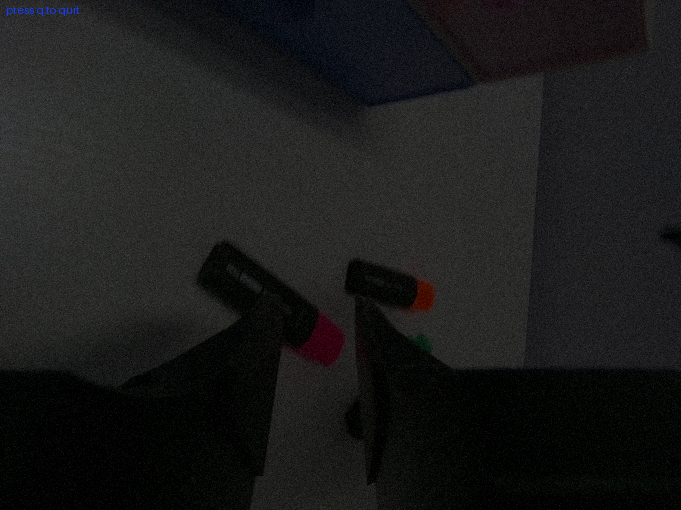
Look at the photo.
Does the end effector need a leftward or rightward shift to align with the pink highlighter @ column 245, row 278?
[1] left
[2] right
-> [1] left
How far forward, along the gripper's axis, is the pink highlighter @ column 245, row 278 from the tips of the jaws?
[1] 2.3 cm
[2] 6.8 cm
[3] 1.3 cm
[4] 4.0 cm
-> [4] 4.0 cm
